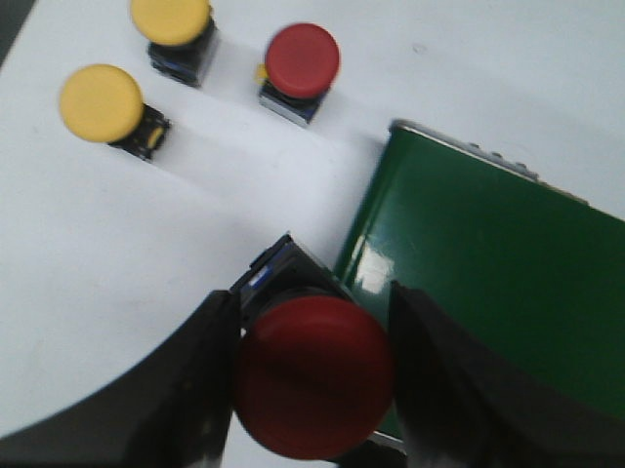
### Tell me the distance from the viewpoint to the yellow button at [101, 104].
Roughly 0.230 m.

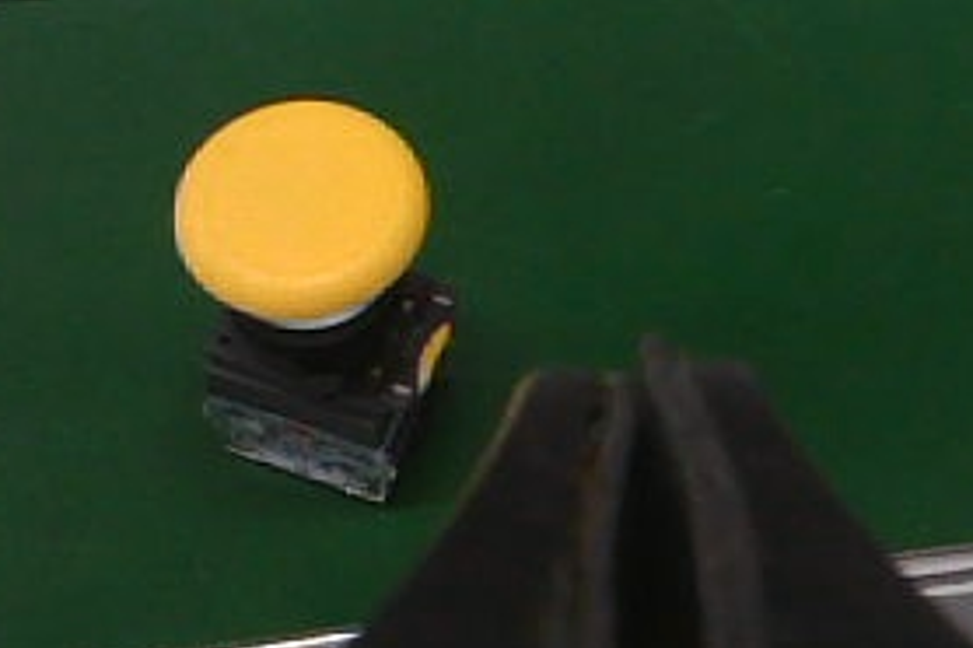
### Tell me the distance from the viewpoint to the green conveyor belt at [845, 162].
Roughly 0.357 m.

